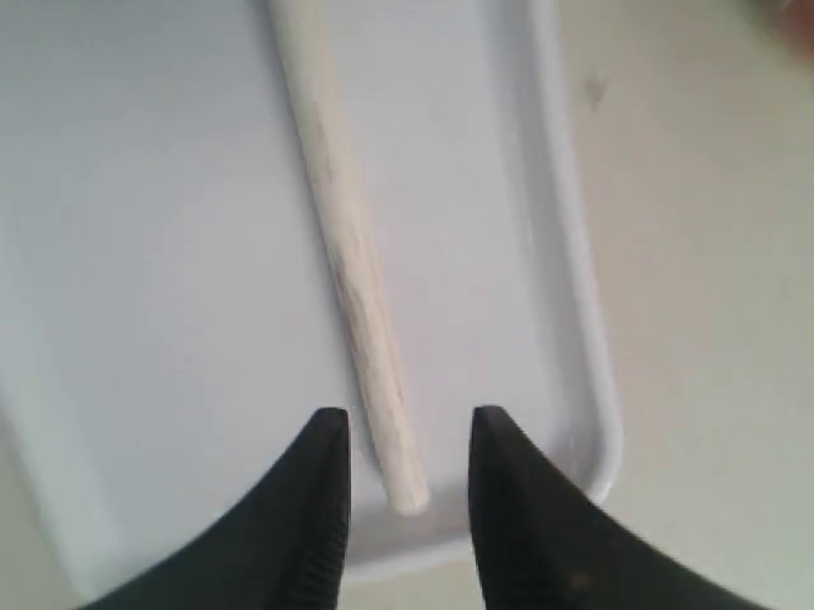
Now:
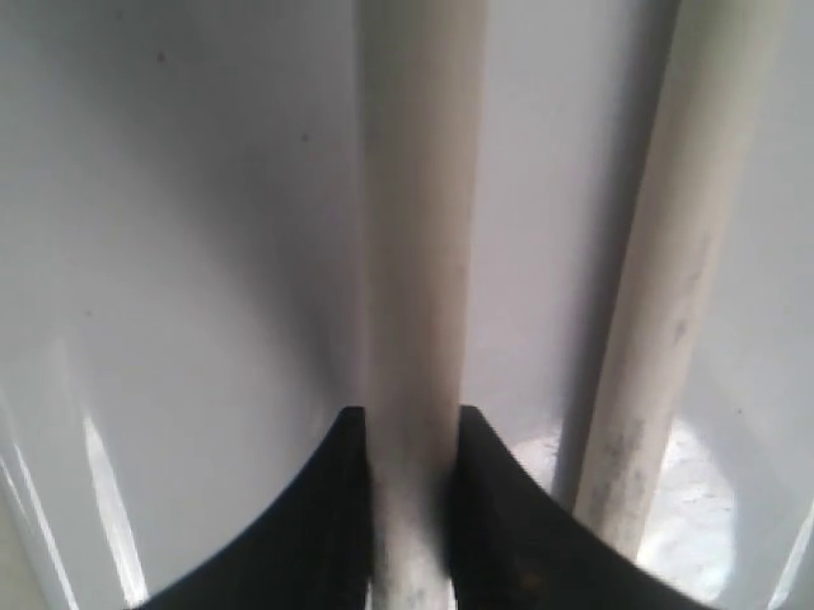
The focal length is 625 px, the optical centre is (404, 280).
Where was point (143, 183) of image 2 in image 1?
[67, 186]
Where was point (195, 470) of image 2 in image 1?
[121, 373]
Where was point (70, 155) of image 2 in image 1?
[31, 179]
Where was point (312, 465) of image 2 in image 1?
on the gripper
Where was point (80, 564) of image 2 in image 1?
[58, 463]
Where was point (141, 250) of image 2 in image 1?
[71, 225]
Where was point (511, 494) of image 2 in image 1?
on the gripper
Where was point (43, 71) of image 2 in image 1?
[17, 140]
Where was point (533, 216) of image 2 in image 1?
[273, 161]
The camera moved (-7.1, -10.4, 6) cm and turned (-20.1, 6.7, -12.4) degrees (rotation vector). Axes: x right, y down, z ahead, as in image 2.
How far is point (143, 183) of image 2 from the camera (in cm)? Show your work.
In image 1: (67, 186)
Lens distortion: small
With the camera's turn undone = (67, 186) rotated by (20.1, -6.7, 12.4) degrees = (-36, -182)
Disparity in y = -182 - 183 = -365 px
Pixels from centre = -182 - 280 = -462 px
Depth = (focal length * move down - pixels from centre * move ahead) / disparity = (625 * (-10.4) - (-462) * 6) / (-365) = (-6500 - (-2772)) / (-365) = -3728 / (-365) = 10.2 cm
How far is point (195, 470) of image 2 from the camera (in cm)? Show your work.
In image 1: (121, 373)
Lens distortion: small
With the camera's turn undone = (121, 373) rotated by (20.1, -6.7, 12.4) degrees = (28, 73)
Disparity in y = 73 - 470 = -397 px
Pixels from centre = 73 - 280 = -207 px
Depth = (focal length * move down - pixels from centre * move ahead) / disparity = (625 * (-10.4) - (-207) * 6) / (-397) = (-6500 - (-1242)) / (-397) = -5258 / (-397) = 13.2 cm
